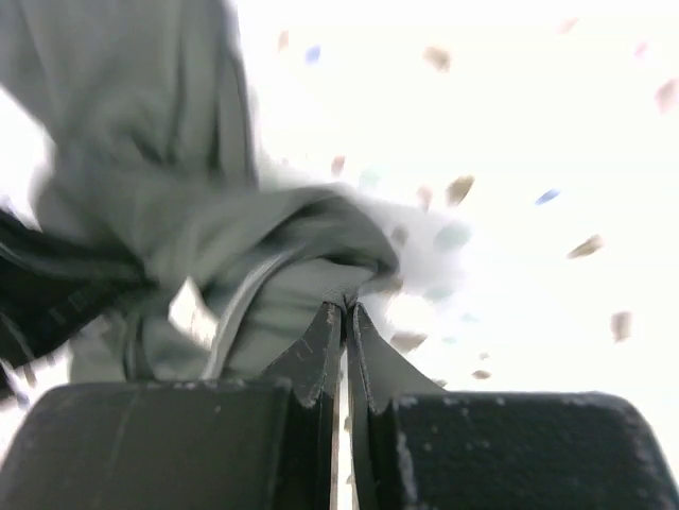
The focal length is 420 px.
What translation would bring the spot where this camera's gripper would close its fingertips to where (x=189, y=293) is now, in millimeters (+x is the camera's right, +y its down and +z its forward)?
(-83, -1, 72)

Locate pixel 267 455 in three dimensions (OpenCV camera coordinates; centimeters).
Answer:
(-0.6, 1.5, 3.2)

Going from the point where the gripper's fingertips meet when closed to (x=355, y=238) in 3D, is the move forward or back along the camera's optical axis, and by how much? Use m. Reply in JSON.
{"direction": "forward", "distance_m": 0.062}

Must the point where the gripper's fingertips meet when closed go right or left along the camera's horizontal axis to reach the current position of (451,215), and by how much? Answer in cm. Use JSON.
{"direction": "right", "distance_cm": 5.9}

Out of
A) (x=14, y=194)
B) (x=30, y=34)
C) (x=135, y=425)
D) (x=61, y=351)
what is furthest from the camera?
(x=14, y=194)

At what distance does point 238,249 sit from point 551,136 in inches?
6.73

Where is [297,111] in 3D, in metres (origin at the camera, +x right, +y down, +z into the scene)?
(-0.030, -0.088, 0.244)

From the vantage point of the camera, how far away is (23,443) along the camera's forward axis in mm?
31

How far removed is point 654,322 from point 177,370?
0.263 metres

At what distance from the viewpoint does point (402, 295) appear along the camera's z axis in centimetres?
24.7

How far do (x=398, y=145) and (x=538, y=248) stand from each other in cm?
9.5

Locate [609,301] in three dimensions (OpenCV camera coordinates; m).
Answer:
(0.139, 0.021, 0.219)

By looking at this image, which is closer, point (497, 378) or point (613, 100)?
point (613, 100)

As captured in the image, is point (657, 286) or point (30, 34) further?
point (30, 34)

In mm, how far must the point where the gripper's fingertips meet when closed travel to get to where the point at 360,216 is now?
93

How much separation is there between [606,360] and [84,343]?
314mm

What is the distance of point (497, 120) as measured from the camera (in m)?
0.219

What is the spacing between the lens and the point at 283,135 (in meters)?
0.249

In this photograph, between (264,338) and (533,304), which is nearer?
(264,338)

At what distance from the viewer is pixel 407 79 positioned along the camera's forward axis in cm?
22.6

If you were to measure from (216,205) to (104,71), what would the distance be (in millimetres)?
124

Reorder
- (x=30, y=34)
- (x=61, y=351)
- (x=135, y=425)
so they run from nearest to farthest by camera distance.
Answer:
1. (x=135, y=425)
2. (x=61, y=351)
3. (x=30, y=34)

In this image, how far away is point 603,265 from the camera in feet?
0.713

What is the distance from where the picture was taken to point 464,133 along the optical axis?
224mm

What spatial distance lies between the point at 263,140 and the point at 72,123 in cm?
13.3

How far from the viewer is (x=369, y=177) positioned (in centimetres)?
24.0

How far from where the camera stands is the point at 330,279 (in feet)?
0.626
